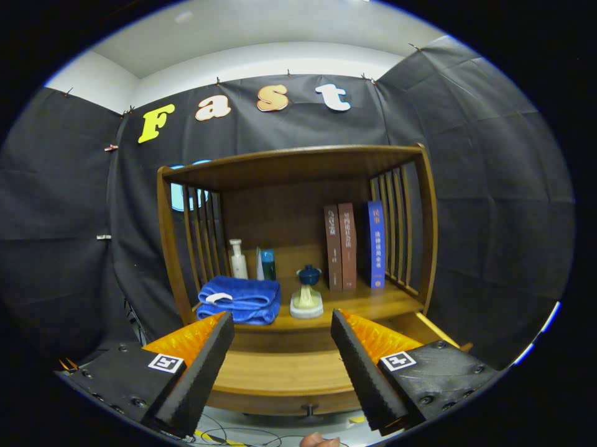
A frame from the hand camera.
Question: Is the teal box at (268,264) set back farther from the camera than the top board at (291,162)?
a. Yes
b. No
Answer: a

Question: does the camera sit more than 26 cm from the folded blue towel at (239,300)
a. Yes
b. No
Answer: a

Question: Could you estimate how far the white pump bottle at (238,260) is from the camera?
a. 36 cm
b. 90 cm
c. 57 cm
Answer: c

